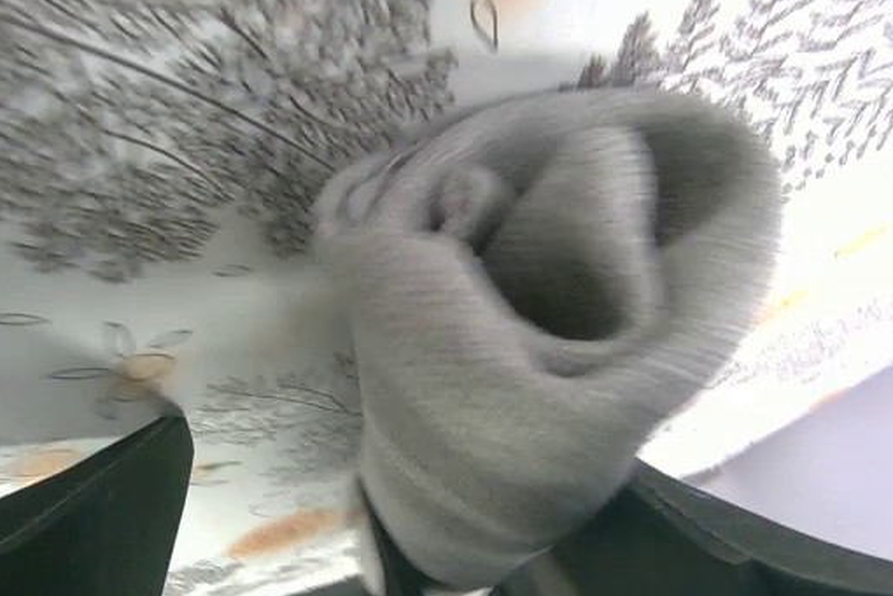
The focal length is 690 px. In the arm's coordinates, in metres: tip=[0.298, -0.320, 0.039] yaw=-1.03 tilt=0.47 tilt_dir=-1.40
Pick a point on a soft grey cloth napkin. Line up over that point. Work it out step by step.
Soft grey cloth napkin: pixel (550, 263)
Going straight down, the gripper lands at: (335, 369)
Offset right in the image ≈ 0.026 m
Offset up in the image ≈ 0.057 m
Image right, in the arm's axes = (cos(yaw), sin(yaw)) = (cos(-1.03), sin(-1.03)) = (0.515, -0.857)
Image up, in the arm's axes = (-sin(yaw), cos(yaw)) = (0.857, 0.515)
Move = offset right × image right + offset up × image up = 0.026 × (0.515, -0.857) + 0.057 × (0.857, 0.515) = (0.062, 0.007) m
Goal = tip + move = (0.298, -0.320) + (0.062, 0.007) = (0.360, -0.313) m
Distance to move = √(0.062² + 0.007²) = 0.062 m
Lined up already (within 0.02 m)? 0.062 ≥ 0.02, so no
